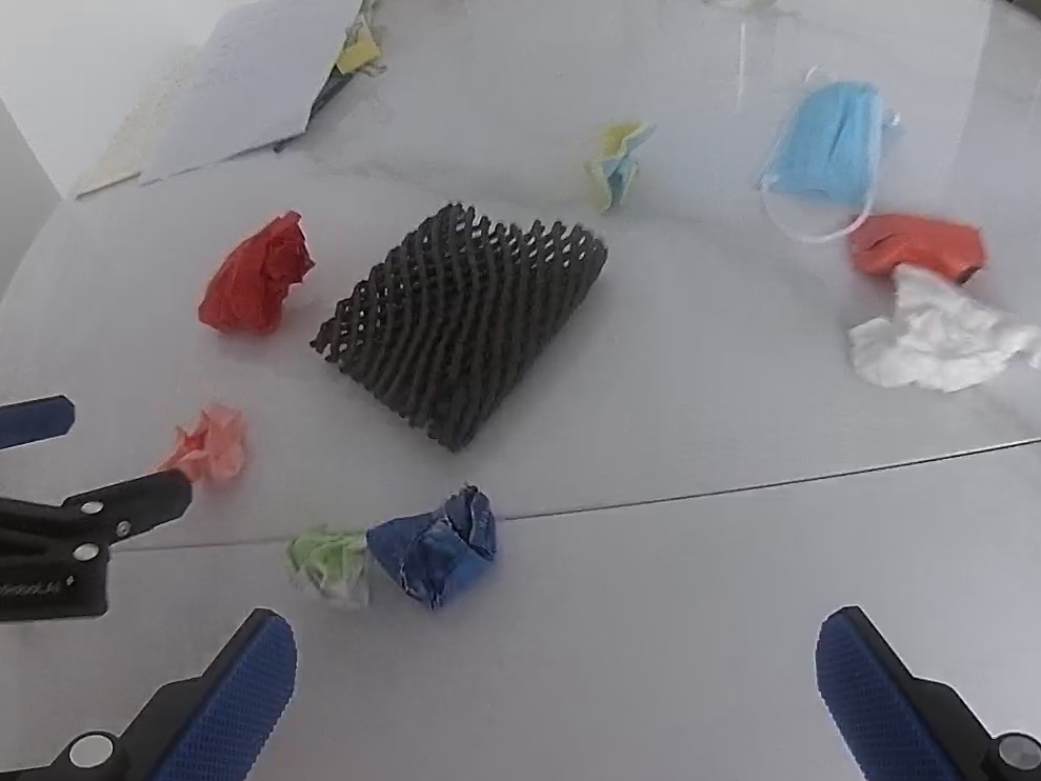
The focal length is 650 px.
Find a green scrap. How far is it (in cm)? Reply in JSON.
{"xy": [331, 564], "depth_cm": 23.5}
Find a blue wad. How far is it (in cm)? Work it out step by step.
Pixel: (436, 548)
Edges: (386, 576), (496, 528)
Span in pixels = sqrt((496 - 386)^2 + (576 - 528)^2) = 120 px
Physical span: about 4.7 cm
Distance = focal length * physical span / span in pixels = 650 * 4.7 / 120 = 25.5 cm
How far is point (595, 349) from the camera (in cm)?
30.6
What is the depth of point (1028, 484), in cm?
23.4
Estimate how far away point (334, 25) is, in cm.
53.3
